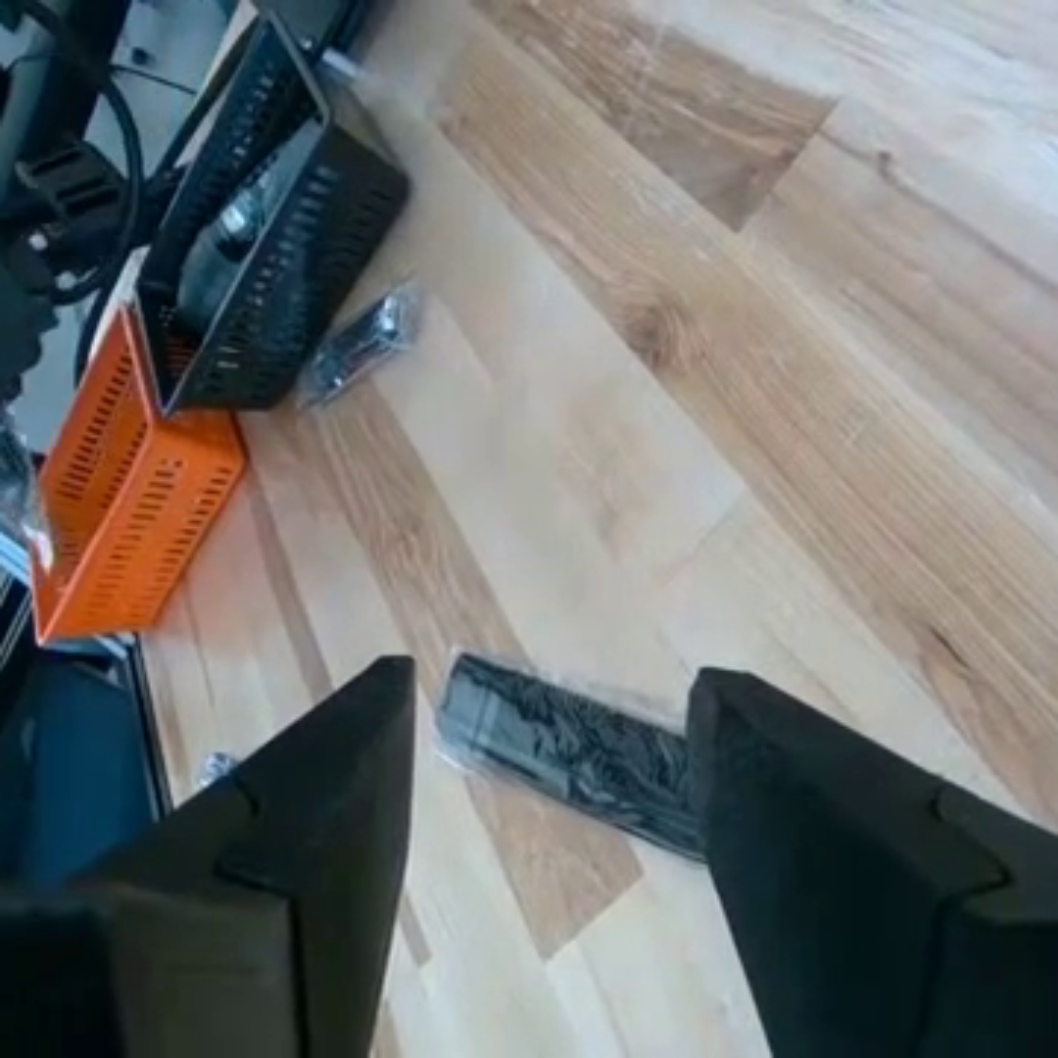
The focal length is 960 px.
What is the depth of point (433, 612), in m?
0.336
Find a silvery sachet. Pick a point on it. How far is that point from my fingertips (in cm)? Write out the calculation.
Where the fingertips would meet: pixel (559, 696), depth: about 10.9 cm
Silvery sachet: pixel (568, 747), depth: about 27.3 cm
Forward = object depth - fingertip depth = 27.3 - 10.9 = 16.4 cm
Right of the fingertips: about 1.9 cm
Down from the fingertips: about 4.3 cm
Straight-line distance = sqrt(forward^2 + right^2 + down^2) = sqrt(16.4^2 + 1.9^2 + 4.3^2) = 17.1 cm
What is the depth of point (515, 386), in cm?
32.5
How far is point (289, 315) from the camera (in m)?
0.415
